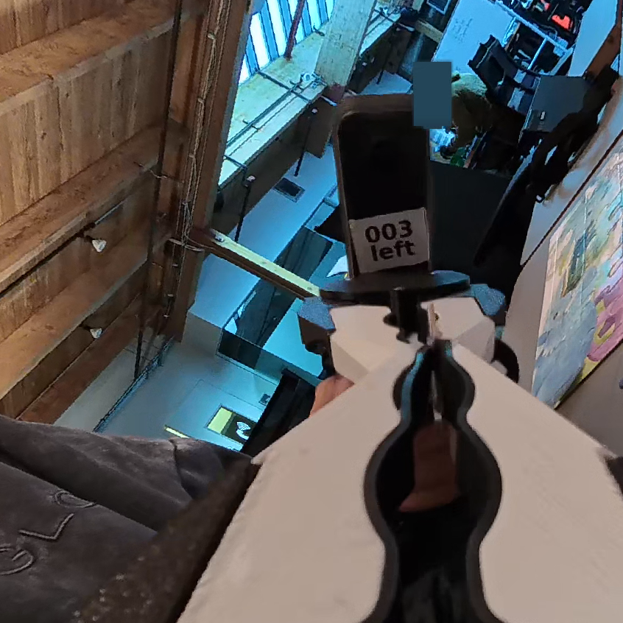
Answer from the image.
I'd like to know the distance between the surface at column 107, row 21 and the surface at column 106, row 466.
206.1 inches
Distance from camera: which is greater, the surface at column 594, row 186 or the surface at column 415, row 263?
the surface at column 594, row 186
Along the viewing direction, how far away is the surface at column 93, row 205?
216.2 inches
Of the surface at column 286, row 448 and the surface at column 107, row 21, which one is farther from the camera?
the surface at column 107, row 21
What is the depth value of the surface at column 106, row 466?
16.6 inches
